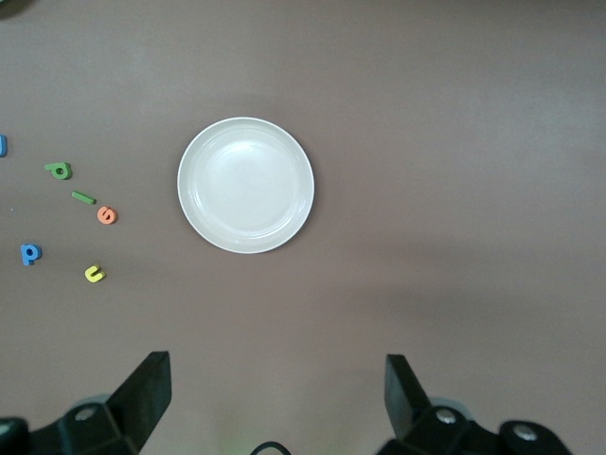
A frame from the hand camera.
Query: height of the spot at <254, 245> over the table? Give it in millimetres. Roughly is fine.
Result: The spot at <254, 245> is 15 millimetres above the table.
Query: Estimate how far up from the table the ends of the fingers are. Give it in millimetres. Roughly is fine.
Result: The tool tip's height over the table is 413 millimetres.
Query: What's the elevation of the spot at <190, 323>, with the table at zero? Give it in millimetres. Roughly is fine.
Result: Relative to the table, the height of the spot at <190, 323> is 0 millimetres.
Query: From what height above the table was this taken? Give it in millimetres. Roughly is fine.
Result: The camera is 560 millimetres above the table.
